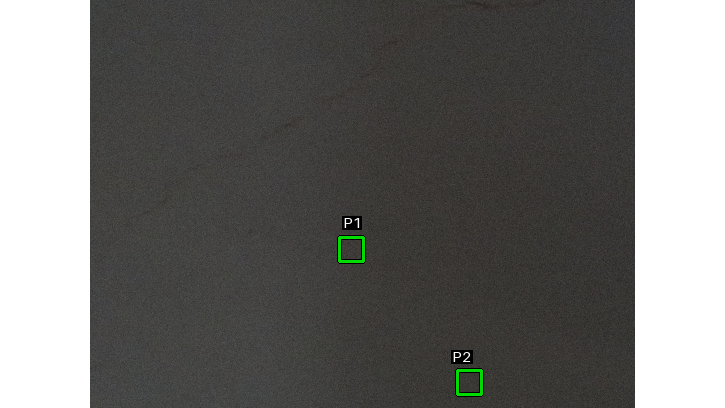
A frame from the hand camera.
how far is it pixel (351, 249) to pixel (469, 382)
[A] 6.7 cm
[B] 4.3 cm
[A] 6.7 cm
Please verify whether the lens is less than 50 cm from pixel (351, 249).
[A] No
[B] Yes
[B] Yes
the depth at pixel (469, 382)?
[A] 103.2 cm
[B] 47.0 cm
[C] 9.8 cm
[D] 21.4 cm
[D] 21.4 cm
